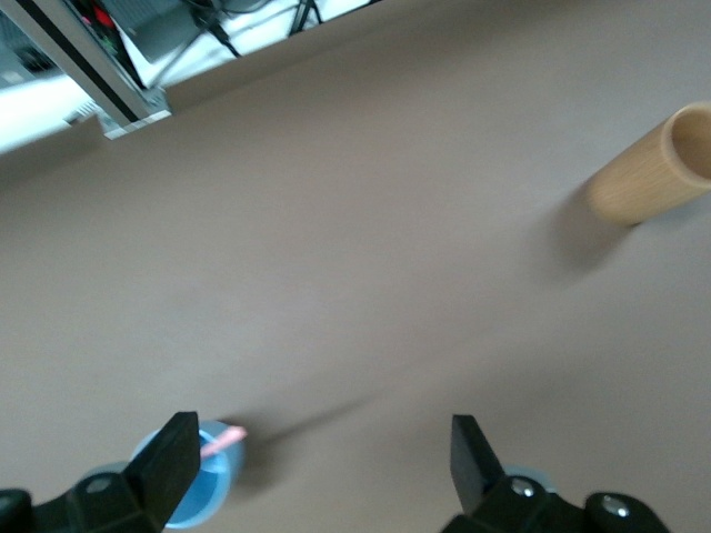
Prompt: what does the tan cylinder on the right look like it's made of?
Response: It looks like it's made of wood, or something with a wood-like finish.

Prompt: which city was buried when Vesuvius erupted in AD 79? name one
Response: Pompeii

Prompt: How far away does the spot at pixel (76, 366) sit from the point where this was shot? Give it in mm. Just the number.
Response: 468

Prompt: Find the distance between the spot at pixel (529, 414) and the camera. Give it in mm. Just the number.
Response: 468

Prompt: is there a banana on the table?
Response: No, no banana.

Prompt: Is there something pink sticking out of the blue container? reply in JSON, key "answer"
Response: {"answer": "yes"}

Prompt: i need the depth for the cup seen at (200, 496)
Give it in mm. Just the number.
Response: 384

